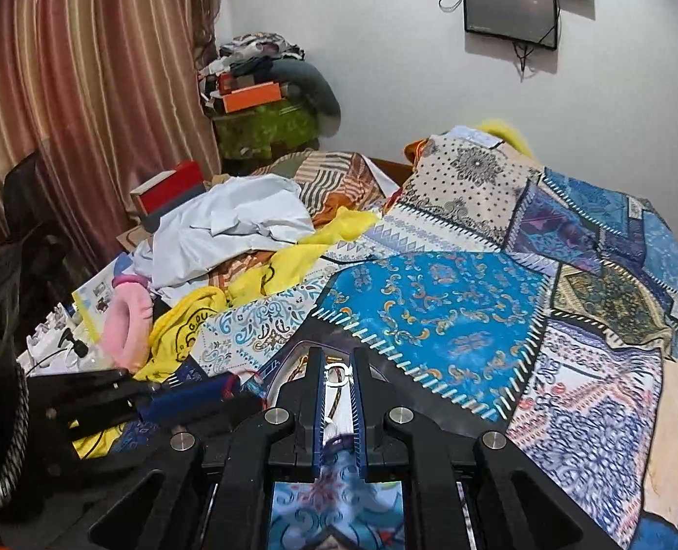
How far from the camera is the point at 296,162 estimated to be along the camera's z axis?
1069mm

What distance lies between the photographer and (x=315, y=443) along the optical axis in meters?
0.070

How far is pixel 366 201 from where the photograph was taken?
93.0 centimetres

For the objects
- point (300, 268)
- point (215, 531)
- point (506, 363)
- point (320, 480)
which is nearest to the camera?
point (215, 531)

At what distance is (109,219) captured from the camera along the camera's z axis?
123.8cm

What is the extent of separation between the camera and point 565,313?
0.923 feet

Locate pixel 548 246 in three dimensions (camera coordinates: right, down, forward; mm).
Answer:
(397, -57, 470)

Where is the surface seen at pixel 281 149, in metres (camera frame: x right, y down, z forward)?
(-0.229, -0.512, 1.139)

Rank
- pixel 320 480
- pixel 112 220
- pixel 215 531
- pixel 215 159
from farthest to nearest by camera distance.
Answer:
pixel 215 159, pixel 112 220, pixel 320 480, pixel 215 531

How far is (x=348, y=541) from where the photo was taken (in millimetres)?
141

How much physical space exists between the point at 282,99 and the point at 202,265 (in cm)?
111.0

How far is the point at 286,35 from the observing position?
135.0 cm

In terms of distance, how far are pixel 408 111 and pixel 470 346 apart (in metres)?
1.402

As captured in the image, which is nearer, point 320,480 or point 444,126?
point 320,480

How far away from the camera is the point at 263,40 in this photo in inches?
47.00

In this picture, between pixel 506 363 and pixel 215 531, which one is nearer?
pixel 215 531

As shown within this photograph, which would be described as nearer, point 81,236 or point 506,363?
point 506,363

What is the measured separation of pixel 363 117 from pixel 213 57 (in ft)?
3.647

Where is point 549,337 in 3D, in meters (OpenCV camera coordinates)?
(0.214, 0.061, 0.246)

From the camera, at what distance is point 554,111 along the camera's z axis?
35.28 inches

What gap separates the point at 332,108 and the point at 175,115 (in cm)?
88.1

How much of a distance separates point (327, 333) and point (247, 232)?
0.474 metres

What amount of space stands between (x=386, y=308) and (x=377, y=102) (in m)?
1.447
